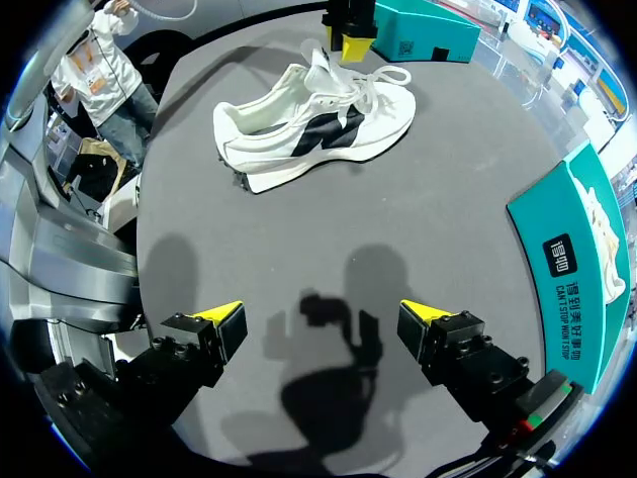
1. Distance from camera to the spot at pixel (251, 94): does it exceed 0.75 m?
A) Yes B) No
B
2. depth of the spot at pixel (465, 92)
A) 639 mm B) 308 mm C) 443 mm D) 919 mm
B
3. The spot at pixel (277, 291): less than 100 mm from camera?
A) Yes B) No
B
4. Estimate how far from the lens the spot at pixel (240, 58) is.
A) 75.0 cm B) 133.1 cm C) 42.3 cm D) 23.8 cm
C
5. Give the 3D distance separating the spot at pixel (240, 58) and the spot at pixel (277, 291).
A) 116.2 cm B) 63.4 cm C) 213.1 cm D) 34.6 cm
B
